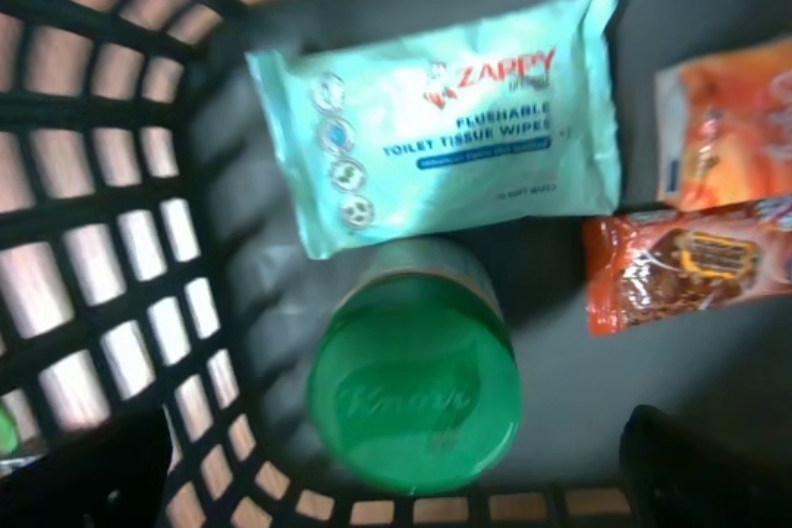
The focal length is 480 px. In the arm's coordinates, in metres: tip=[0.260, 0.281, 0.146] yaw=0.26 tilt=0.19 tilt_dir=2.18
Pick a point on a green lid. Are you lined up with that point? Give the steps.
Green lid: pixel (415, 387)
Going straight down, the gripper lands at: (397, 338)
Offset right in the picture: about 0.005 m
Offset up in the picture: about -0.016 m
Picture right, in the arm's axes = (cos(yaw), sin(yaw)) = (cos(0.26), sin(0.26)) = (0.966, 0.257)
Picture up, in the arm's axes = (-sin(yaw), cos(yaw)) = (-0.257, 0.966)
Move = offset right * picture right + offset up * picture up = 0.005 * (0.966, 0.257) + (-0.016) * (-0.257, 0.966) = (0.009, -0.014) m
Target = tip + move = (0.260, 0.281) + (0.009, -0.014) = (0.269, 0.267) m
Length of the move = sqrt(0.009^2 + (-0.014)^2) = 0.017 m
Lined up (within 0.02 m)? 0.017 < 0.02, so yes
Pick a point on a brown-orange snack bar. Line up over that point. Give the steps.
Brown-orange snack bar: pixel (710, 264)
Going straight down, the gripper lands at: (397, 338)
Offset right in the picture: about 0.121 m
Offset up in the picture: about 0.007 m
Picture right, in the arm's axes = (cos(yaw), sin(yaw)) = (cos(0.26), sin(0.26)) = (0.966, 0.257)
Picture up, in the arm's axes = (-sin(yaw), cos(yaw)) = (-0.257, 0.966)
Move = offset right * picture right + offset up * picture up = 0.121 * (0.966, 0.257) + 0.007 * (-0.257, 0.966) = (0.115, 0.038) m
Target = tip + move = (0.260, 0.281) + (0.115, 0.038) = (0.375, 0.319) m
Length of the move = sqrt(0.115^2 + 0.038^2) = 0.121 m
Already lined up (within 0.02 m)? 0.121 >= 0.02, so no
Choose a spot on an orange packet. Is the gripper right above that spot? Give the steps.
Orange packet: pixel (761, 123)
Going straight down, the gripper lands at: (397, 338)
Offset right in the picture: about 0.120 m
Offset up in the picture: about 0.061 m
Picture right, in the arm's axes = (cos(yaw), sin(yaw)) = (cos(0.26), sin(0.26)) = (0.966, 0.257)
Picture up, in the arm's axes = (-sin(yaw), cos(yaw)) = (-0.257, 0.966)
Move = offset right * picture right + offset up * picture up = 0.120 * (0.966, 0.257) + 0.061 * (-0.257, 0.966) = (0.100, 0.090) m
Target = tip + move = (0.260, 0.281) + (0.100, 0.090) = (0.360, 0.371) m
Length of the move = sqrt(0.100^2 + 0.090^2) = 0.135 m
Lined up (within 0.02 m)? 0.135 >= 0.02, so no
